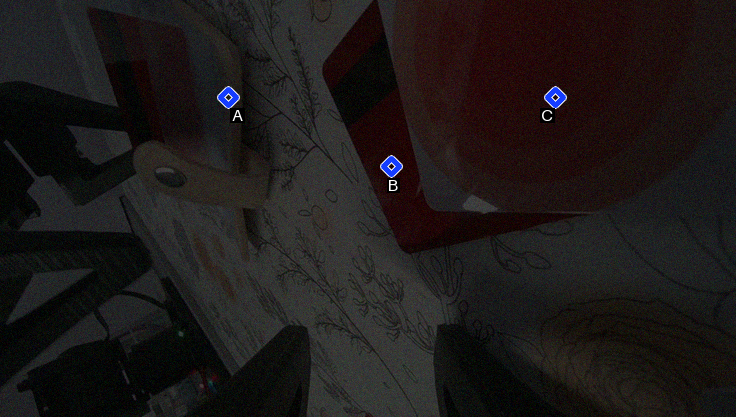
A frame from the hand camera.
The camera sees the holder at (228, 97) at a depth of 0.129 metres.
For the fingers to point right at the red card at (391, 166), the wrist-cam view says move up.
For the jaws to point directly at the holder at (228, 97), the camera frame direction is up.
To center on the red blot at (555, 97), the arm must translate right.
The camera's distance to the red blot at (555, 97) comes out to 0.056 metres.
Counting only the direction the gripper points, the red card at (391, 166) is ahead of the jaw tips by 0.014 metres.
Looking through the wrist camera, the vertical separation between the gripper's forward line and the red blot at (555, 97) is 0.063 metres up.
